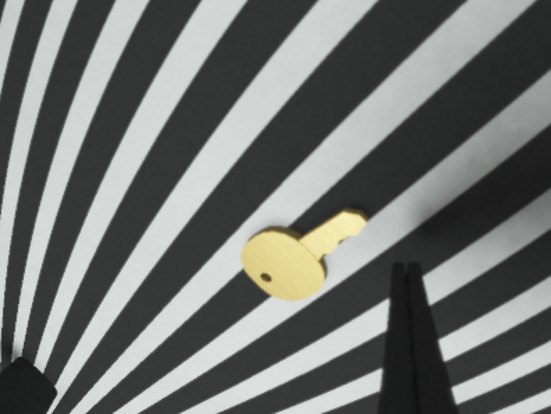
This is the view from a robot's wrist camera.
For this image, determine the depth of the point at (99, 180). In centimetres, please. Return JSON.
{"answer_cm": 15.7}
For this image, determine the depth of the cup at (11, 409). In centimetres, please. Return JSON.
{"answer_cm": 29.2}
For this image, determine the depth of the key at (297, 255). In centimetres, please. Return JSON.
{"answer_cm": 13.2}
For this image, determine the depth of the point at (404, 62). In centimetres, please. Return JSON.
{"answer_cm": 9.3}
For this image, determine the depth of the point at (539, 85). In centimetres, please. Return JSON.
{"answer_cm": 8.3}
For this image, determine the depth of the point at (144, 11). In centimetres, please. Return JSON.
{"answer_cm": 11.3}
